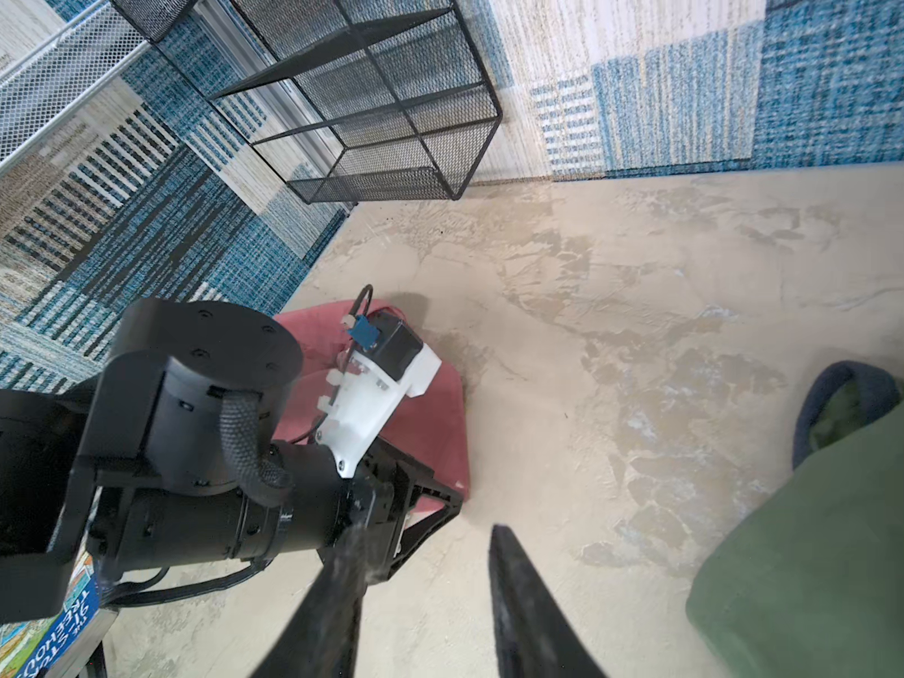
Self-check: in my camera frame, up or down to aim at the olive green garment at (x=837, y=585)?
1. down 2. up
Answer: 1
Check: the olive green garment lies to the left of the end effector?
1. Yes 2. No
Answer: 2
